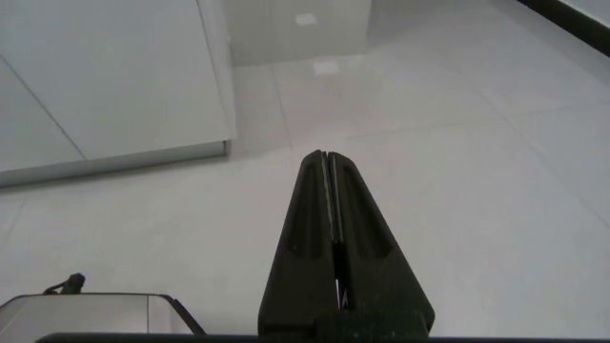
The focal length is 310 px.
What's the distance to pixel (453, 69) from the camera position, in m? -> The camera is 1.229 metres from pixel (453, 69).
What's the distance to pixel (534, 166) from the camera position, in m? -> 0.931 metres.
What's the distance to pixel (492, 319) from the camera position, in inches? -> Around 26.2 inches.
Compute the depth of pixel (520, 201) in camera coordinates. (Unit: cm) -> That's 85.8 centimetres.
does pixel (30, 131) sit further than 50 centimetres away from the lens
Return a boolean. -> true
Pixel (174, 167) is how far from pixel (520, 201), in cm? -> Around 99.9 centimetres, point to point.
